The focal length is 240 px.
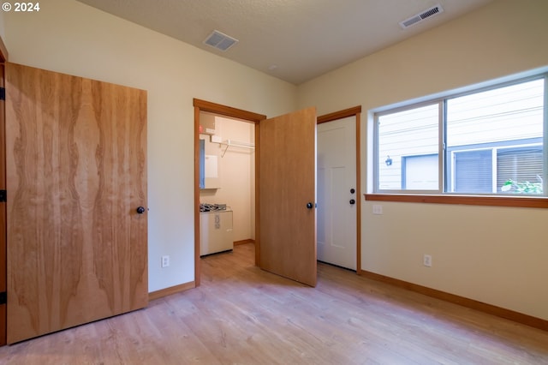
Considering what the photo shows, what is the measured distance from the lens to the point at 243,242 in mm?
4895

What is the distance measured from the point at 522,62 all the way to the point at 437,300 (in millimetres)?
2307

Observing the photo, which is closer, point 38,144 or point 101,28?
point 38,144

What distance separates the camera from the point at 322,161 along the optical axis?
3.63 meters

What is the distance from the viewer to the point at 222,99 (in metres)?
3.07

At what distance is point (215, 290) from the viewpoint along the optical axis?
2.69 metres

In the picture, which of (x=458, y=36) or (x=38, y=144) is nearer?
(x=38, y=144)

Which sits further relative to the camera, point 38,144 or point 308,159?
point 308,159

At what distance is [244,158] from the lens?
16.3 feet

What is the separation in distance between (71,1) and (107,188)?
1.67m

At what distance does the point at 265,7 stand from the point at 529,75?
2.41m

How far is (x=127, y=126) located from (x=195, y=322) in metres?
1.85

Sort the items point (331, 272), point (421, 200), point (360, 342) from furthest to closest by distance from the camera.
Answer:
1. point (331, 272)
2. point (421, 200)
3. point (360, 342)

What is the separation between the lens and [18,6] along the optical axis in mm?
1909

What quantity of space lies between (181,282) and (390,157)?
292 centimetres

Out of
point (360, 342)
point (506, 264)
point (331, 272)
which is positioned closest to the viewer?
point (360, 342)

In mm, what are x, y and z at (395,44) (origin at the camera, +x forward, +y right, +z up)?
(2801, 1412, 1602)

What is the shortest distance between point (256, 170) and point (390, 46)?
7.50 feet

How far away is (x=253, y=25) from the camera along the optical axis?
2430 millimetres

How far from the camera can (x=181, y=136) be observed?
272cm

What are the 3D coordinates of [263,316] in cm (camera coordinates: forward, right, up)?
(216, -10, -120)

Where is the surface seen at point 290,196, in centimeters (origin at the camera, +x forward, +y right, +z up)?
(305, 21, -18)

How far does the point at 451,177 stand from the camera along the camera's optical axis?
8.41ft
